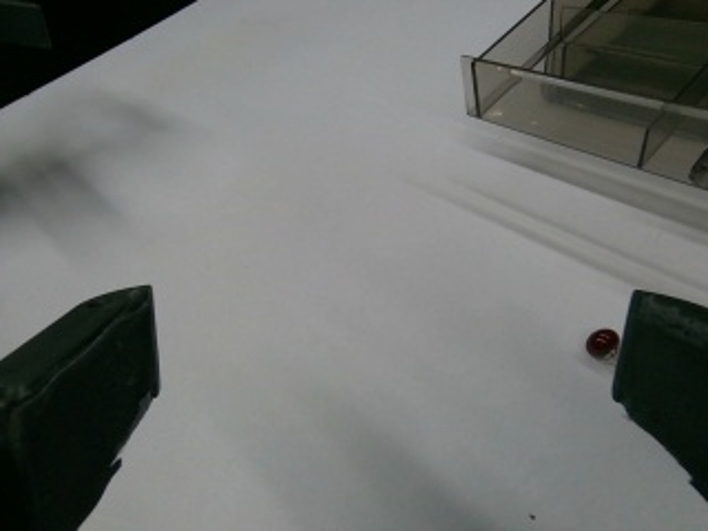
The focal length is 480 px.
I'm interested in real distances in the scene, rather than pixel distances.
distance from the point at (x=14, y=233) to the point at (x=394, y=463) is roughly 31.4cm
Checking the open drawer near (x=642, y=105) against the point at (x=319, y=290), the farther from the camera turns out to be the point at (x=319, y=290).
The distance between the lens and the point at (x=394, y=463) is 16.5cm.
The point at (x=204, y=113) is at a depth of 37.0cm.
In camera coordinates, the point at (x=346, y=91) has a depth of 33.6cm.
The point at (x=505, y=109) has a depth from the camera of 20.9cm.
